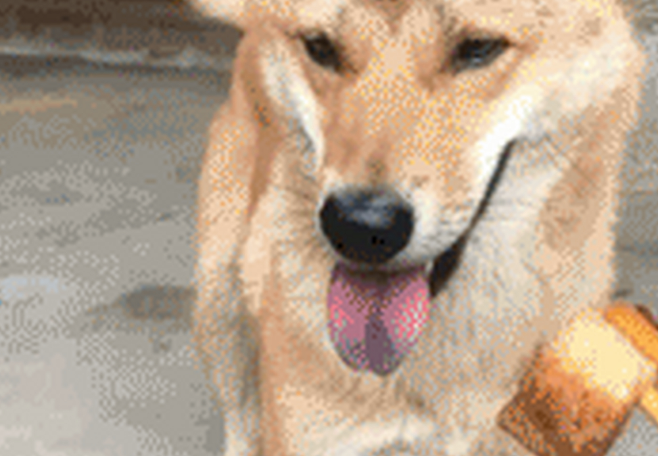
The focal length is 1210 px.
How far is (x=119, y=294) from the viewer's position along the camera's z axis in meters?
3.28

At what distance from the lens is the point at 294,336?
1680 mm

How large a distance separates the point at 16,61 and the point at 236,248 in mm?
4336

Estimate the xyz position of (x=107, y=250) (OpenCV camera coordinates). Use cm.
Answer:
(-65, 6, 358)

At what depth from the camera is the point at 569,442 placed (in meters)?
1.37

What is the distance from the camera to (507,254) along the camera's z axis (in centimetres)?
165

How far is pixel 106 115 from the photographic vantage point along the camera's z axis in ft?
16.6

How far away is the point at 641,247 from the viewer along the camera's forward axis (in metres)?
3.53

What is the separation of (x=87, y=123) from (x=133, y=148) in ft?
1.43

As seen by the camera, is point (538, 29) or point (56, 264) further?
point (56, 264)

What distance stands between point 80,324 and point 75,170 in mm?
1362

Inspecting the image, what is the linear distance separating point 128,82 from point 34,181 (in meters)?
1.48

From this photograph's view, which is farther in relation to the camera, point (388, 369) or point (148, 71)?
point (148, 71)

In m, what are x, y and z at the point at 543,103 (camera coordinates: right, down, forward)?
(0.27, -0.15, 1.49)

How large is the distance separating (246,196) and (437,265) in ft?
1.73

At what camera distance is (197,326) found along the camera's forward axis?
2.18 meters

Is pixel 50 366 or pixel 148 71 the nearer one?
pixel 50 366

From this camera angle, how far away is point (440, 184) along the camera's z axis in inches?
55.0

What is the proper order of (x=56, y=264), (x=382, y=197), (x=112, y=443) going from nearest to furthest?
(x=382, y=197) < (x=112, y=443) < (x=56, y=264)

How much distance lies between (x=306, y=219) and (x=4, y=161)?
9.86 feet

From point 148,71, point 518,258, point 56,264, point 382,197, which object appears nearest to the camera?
point 382,197

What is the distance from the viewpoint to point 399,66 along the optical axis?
1.47m

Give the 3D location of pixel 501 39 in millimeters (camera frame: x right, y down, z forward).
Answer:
(212, -231, 1474)
